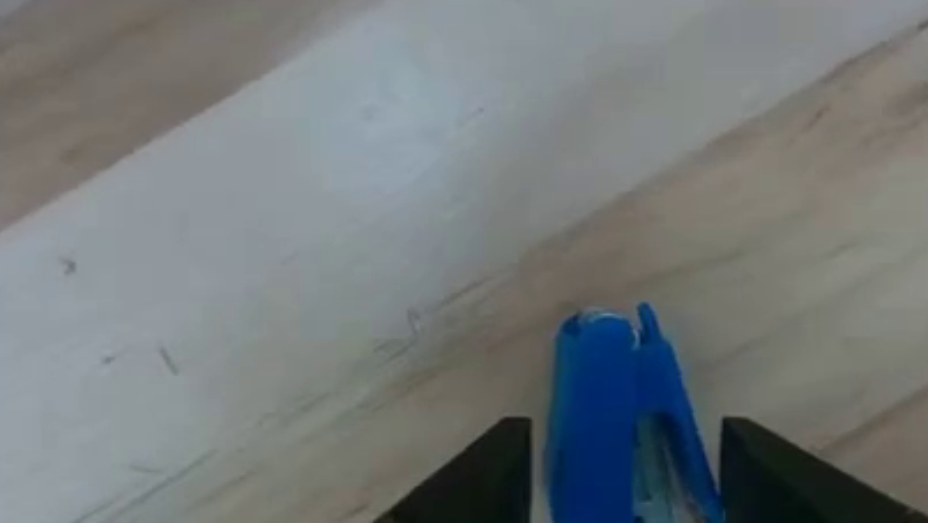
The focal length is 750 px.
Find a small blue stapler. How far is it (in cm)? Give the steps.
Location: (627, 452)
Opposite edges: (546, 467), (693, 421)
Apparent size = √((693 − 546)² + (467 − 421)²) = 154 px
Physical size ≈ 2.3 cm
Depth = focal length × physical size / apparent size = 750 × 2.3 / 154 = 11.2 cm
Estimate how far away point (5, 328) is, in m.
0.113
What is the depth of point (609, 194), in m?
0.118
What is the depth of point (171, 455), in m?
0.117
